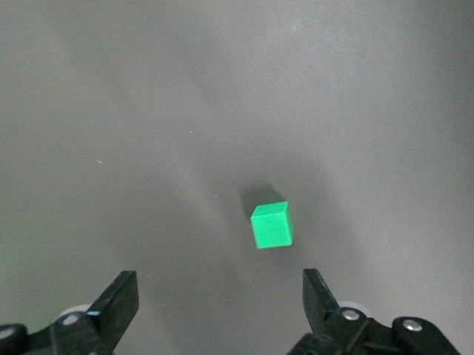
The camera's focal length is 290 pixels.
From the end effector fingertips to the green cube at pixel [272, 225] it is 5 inches.
